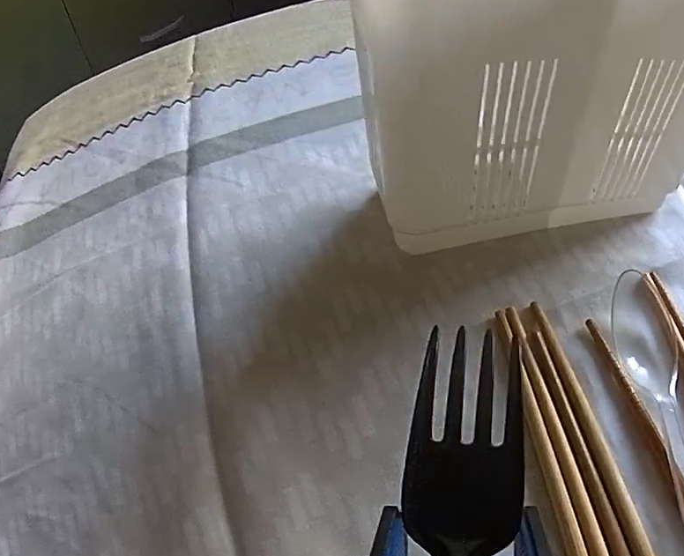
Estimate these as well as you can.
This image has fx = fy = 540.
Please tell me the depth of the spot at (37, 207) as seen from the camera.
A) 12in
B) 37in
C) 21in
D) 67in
A)
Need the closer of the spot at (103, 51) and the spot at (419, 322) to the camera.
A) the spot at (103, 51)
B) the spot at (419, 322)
B)
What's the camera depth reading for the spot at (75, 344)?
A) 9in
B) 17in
A)
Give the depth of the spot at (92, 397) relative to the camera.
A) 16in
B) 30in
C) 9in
C)
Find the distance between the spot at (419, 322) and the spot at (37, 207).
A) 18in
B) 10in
B)
